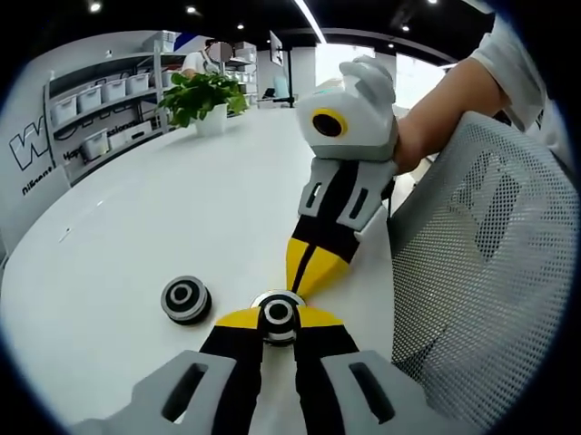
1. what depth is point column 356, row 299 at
It's 147 mm away.
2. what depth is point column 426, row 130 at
It's 162 mm away.
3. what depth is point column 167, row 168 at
It's 419 mm away.
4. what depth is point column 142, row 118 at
It's 1858 mm away.
